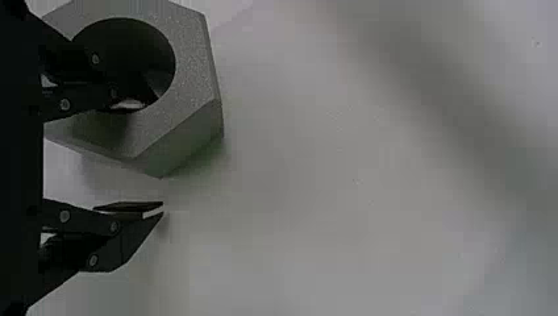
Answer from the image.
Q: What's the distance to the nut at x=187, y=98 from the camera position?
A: 12.7 cm
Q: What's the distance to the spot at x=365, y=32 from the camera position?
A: 23.0 cm
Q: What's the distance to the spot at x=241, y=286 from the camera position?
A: 17.4 cm
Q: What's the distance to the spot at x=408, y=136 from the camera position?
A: 21.4 cm
